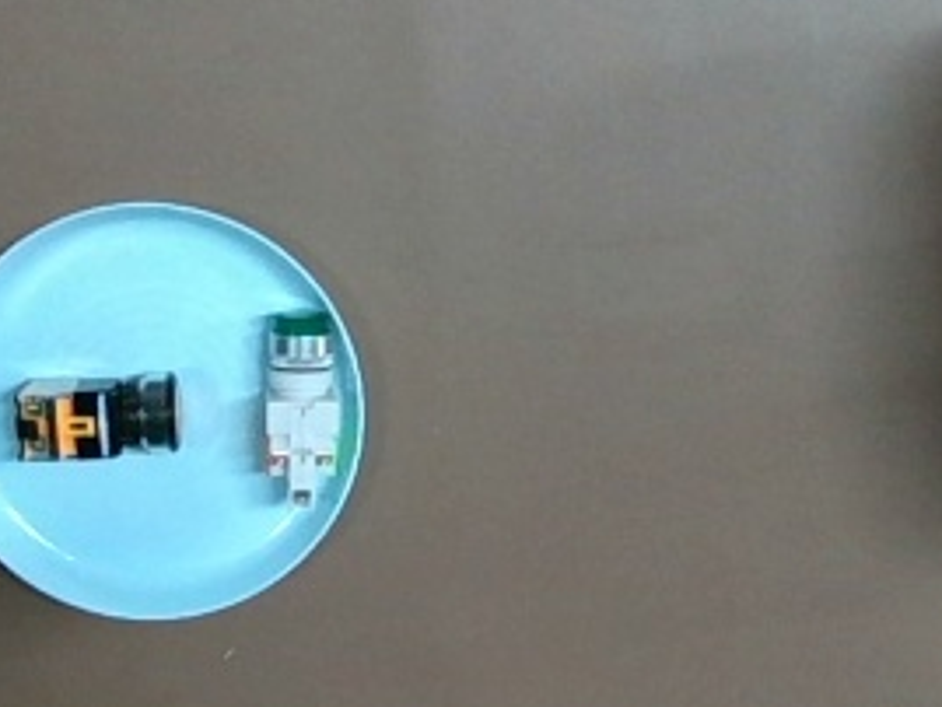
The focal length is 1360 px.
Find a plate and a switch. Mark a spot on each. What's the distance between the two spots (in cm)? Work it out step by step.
Plate: pixel (138, 558), depth ≈ 61.0 cm
Switch: pixel (96, 421), depth ≈ 56.5 cm
Gap across the image ≈ 6.5 cm
Depth gap = 61.0 - 56.5 = 4.5 cm
Straight-line distance = √(gap across the image² + depth gap²) = √(6.5² + 4.5²) = 7.9 cm
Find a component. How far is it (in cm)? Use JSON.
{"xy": [302, 414], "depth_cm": 56.9}
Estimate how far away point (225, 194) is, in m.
0.586
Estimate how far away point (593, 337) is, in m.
0.603
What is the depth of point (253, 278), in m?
0.589
